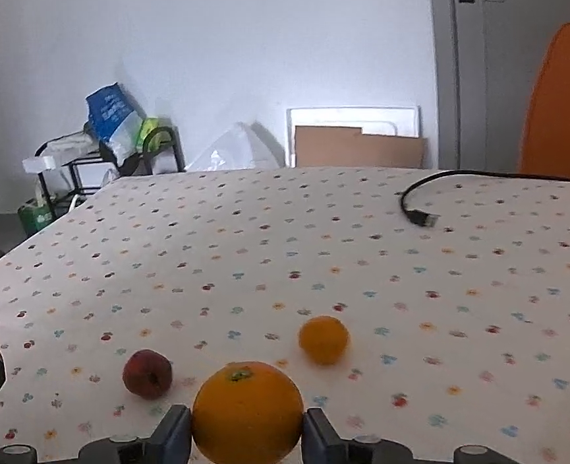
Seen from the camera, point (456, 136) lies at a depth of one thousand five hundred sixty-seven millimetres.
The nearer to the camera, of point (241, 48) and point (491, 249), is point (491, 249).
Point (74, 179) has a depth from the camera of two thousand one hundred fifty-nine millimetres.
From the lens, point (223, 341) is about two hundred sixty-nine millimetres away.
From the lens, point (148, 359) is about two hundred thirty millimetres away.
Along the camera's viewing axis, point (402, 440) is one hundred ninety-one millimetres out.
